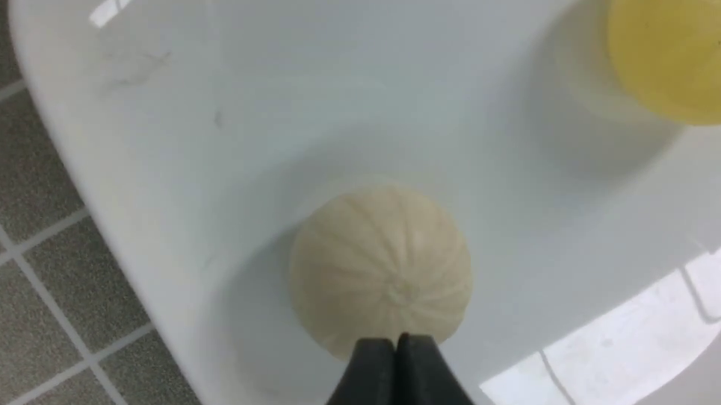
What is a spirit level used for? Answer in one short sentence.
It is used to check whether a surface is level or upright.
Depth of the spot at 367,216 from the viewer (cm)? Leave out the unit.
19.1
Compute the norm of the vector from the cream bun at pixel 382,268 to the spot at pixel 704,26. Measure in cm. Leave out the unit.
10.7
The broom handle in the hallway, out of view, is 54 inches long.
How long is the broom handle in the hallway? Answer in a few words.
54 inches long
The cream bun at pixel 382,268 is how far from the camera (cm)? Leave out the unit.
17.8
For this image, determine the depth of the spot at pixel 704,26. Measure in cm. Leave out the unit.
18.0
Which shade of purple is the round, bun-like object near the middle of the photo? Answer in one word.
Cream
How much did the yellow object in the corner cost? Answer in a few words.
Can't tell from the photo
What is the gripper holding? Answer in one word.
Nothing
